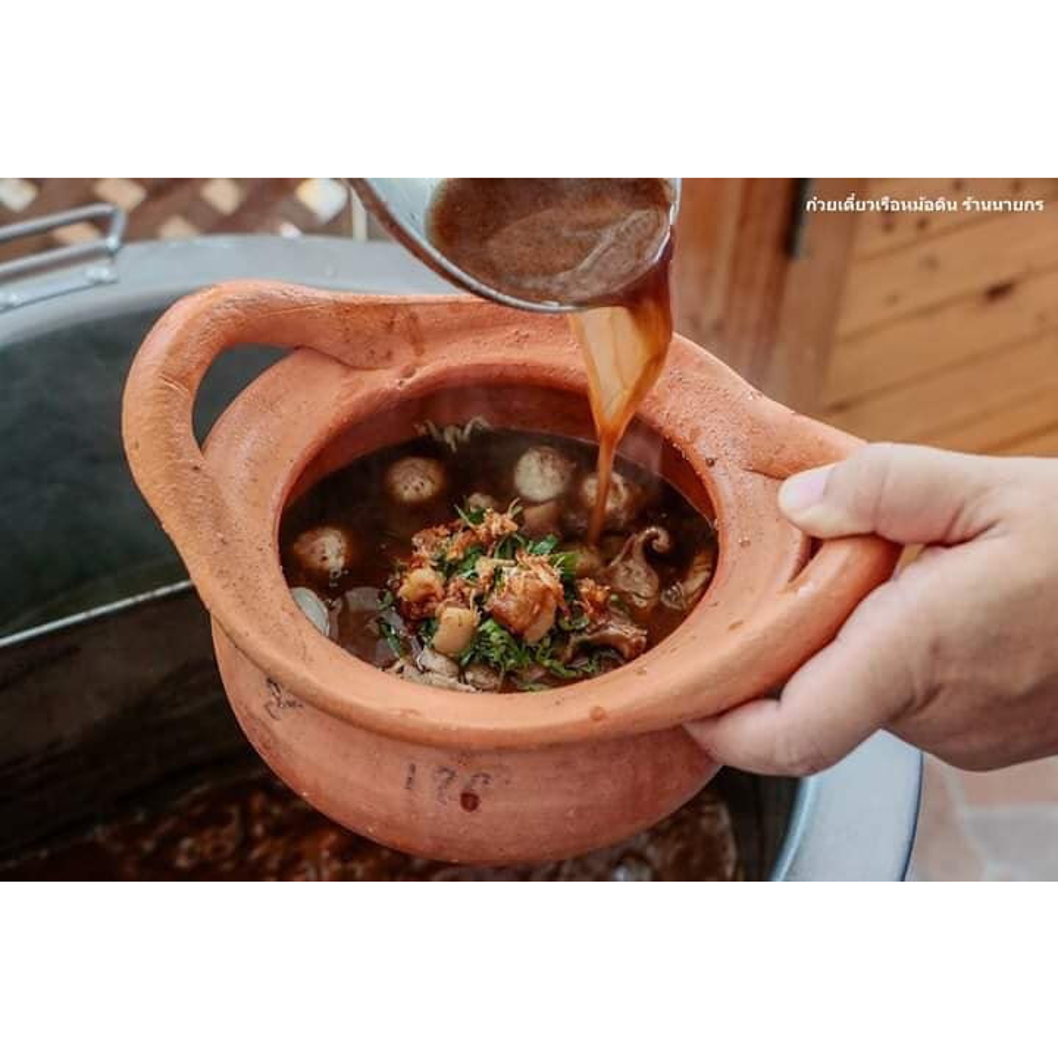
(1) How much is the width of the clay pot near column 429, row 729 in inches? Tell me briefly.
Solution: Something like 8.0 inches.
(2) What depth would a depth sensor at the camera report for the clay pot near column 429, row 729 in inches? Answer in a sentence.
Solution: The camera is 21.2 inches from the clay pot near column 429, row 729.
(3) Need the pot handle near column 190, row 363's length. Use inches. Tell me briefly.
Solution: around 4.3 inches
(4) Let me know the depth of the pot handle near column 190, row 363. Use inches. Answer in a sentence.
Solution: The depth is 23.1 inches.
